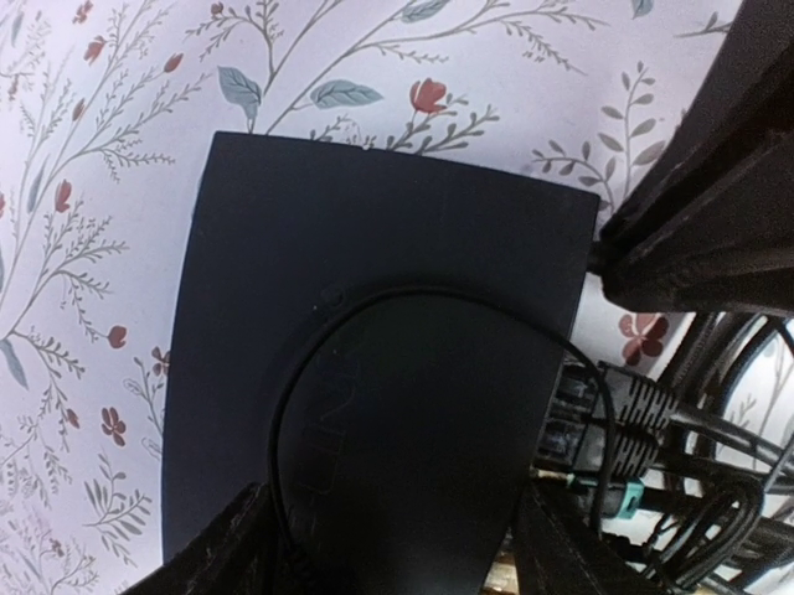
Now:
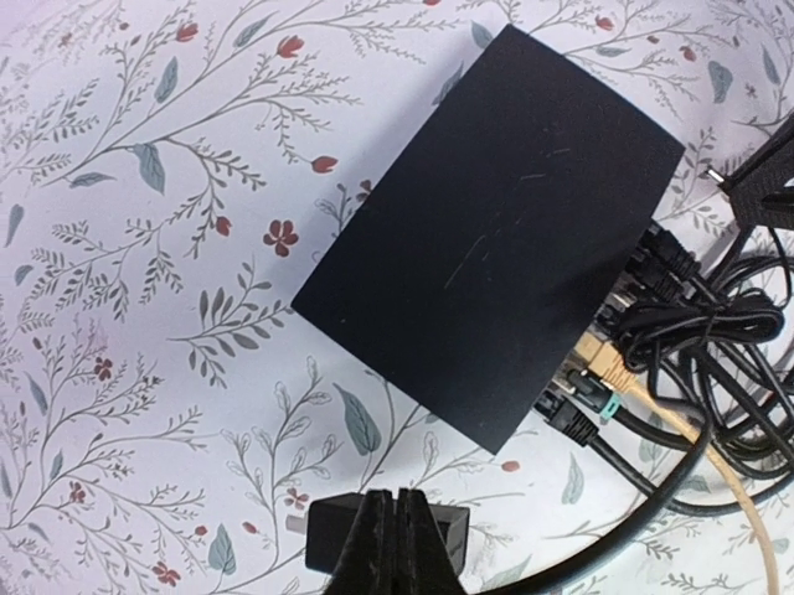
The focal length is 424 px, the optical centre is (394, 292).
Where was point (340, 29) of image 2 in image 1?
[95, 153]
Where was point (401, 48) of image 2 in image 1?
[149, 153]
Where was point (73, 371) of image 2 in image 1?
[41, 549]
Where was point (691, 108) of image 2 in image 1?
[595, 41]
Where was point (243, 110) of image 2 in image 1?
[48, 289]
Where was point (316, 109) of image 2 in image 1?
[96, 269]
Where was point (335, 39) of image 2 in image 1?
[93, 169]
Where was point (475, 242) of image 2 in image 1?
[241, 441]
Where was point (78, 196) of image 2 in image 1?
out of view
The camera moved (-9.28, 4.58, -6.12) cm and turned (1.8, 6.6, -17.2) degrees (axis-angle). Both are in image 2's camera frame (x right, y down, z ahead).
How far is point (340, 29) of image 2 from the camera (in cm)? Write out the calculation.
Match in image 1: (95, 153)
Lens distortion: too large to triangulate
Estimated depth ≈ 19.3 cm
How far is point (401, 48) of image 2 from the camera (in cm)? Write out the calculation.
Match in image 1: (149, 153)
Lens distortion: too large to triangulate
Estimated depth ≈ 19.0 cm
